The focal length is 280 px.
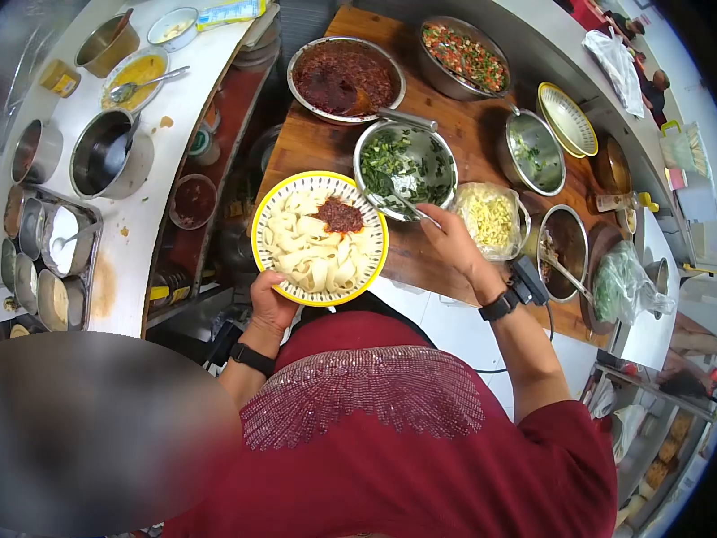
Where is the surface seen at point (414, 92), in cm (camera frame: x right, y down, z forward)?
(12.5, -36.3, 47.7)

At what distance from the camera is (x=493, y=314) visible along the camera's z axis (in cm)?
33.6

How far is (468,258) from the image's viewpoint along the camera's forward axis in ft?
1.108

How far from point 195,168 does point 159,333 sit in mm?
503

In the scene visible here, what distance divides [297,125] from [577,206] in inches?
28.73

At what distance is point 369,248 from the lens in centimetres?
42.8

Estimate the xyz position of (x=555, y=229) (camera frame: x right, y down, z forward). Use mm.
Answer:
(485, -98, 543)

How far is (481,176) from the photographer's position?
20.64 inches

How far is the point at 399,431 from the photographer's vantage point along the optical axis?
168 millimetres

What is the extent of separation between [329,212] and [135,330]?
353mm

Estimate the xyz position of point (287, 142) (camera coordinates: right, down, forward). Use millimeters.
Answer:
(-124, -229, 449)

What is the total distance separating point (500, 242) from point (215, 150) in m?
0.727

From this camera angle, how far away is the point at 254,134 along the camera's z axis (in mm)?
982

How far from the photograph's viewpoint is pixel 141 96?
0.265m

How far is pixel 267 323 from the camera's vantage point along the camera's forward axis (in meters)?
0.371

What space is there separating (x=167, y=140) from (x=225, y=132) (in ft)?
1.383

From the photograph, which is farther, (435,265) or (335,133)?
(435,265)

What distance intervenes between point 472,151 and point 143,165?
0.601 meters

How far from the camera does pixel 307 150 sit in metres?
0.458
